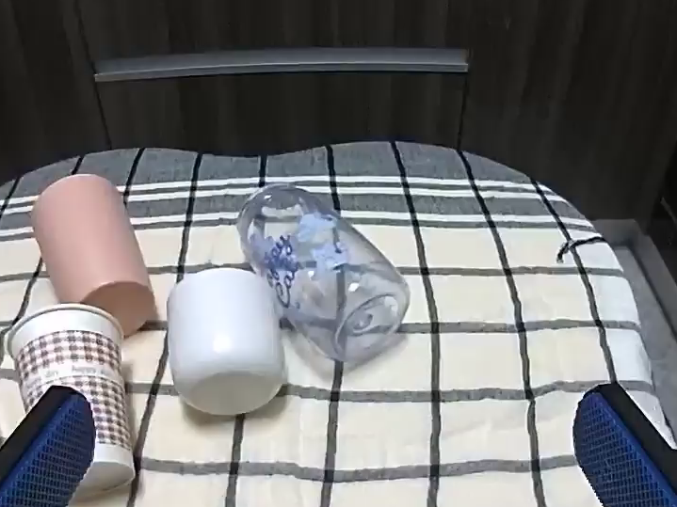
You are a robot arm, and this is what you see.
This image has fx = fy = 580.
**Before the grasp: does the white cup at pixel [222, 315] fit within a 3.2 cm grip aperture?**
no

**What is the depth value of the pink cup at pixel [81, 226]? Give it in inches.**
14.4 in

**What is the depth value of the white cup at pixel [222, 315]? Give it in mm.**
312 mm

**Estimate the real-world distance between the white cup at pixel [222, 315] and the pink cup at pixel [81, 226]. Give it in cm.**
13.1 cm

